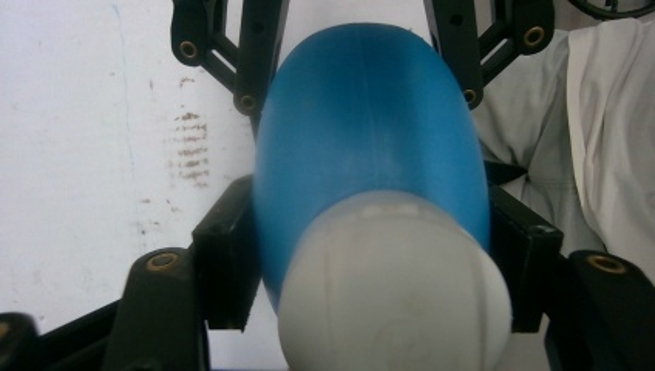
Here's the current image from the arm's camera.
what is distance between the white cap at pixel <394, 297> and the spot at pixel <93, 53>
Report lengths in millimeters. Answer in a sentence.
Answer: The direct distance between the white cap at pixel <394, 297> and the spot at pixel <93, 53> works out to 384 millimeters.
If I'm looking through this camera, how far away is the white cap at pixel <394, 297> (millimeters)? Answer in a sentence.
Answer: In camera coordinates, the white cap at pixel <394, 297> has a depth of 50 millimeters.
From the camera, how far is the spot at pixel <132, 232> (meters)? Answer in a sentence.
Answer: Looking through the camera, the spot at pixel <132, 232> is about 0.335 meters away.
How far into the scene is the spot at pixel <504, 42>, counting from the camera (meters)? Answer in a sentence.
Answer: The depth of the spot at pixel <504, 42> is 0.089 meters.
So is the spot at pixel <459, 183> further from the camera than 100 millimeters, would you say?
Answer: no
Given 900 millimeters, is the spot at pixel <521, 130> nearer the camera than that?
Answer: yes
